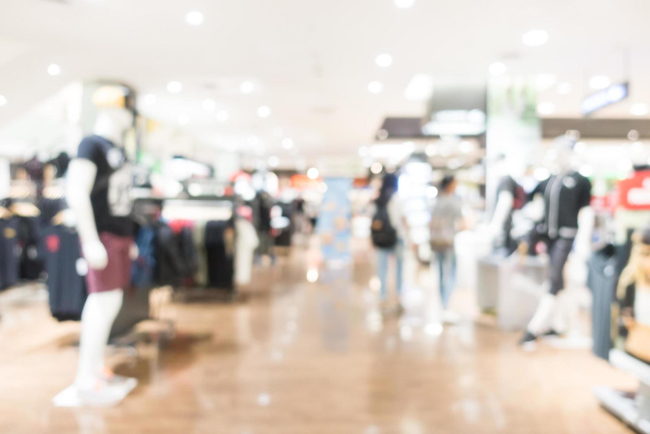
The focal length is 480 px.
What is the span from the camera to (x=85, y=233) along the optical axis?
2682mm

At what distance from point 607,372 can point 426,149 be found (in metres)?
12.5

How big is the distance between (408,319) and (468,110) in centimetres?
344

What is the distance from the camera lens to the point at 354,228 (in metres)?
19.5

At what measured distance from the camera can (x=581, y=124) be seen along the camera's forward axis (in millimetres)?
13672

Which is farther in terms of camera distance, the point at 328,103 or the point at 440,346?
the point at 328,103

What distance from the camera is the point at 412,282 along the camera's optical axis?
782 centimetres

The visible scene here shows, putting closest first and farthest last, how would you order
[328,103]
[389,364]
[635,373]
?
[635,373] < [389,364] < [328,103]

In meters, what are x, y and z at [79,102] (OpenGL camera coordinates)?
(-4.22, 1.97, -8.19)

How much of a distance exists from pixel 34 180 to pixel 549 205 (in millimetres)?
6103

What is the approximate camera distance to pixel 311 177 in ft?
90.4

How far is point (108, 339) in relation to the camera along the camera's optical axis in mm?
3648

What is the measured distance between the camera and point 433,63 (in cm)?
651

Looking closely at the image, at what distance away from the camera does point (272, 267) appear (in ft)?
30.1

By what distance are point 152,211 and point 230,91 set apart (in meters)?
4.82

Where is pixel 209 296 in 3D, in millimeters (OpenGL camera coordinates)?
(-1496, -1031, -6184)

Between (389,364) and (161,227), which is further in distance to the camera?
(161,227)

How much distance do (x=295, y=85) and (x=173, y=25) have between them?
3057mm

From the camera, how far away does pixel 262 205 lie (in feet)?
30.7

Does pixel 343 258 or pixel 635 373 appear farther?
pixel 343 258

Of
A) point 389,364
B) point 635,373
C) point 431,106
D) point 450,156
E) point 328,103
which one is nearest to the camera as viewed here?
point 635,373

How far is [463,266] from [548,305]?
2.90 meters

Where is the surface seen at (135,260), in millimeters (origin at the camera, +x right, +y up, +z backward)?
(-1478, -337, -3723)
